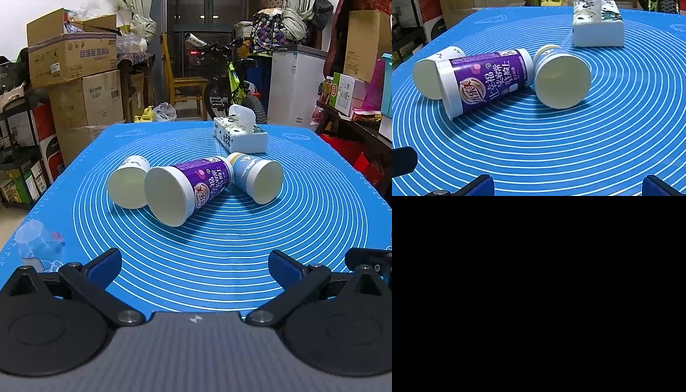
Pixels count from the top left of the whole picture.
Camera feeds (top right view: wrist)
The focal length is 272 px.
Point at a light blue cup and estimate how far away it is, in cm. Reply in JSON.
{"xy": [560, 79], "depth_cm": 32.1}
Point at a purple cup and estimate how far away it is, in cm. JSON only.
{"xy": [486, 83], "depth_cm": 32.1}
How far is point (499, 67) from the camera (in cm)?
33.1
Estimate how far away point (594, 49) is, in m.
0.474
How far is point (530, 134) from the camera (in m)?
0.310
